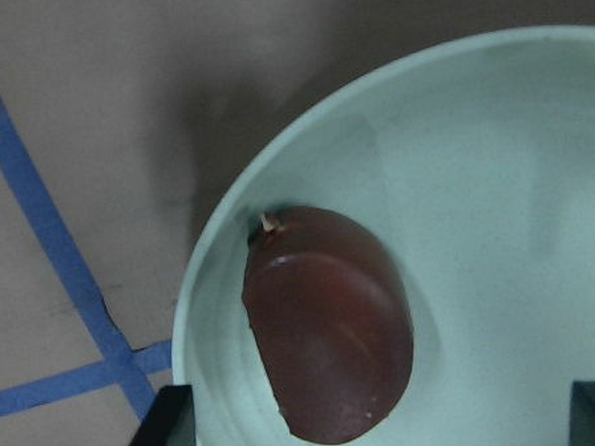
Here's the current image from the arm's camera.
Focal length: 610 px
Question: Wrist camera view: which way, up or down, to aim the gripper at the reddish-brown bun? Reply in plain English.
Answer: To point right at the reddish-brown bun, the image-frame shift for the gripper is up.

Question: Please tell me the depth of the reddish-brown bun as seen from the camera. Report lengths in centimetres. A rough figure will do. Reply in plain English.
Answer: From where the picture was taken, the reddish-brown bun is about 16 cm away.

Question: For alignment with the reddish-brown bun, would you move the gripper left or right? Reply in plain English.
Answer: To reach the reddish-brown bun, the hand has to go left.

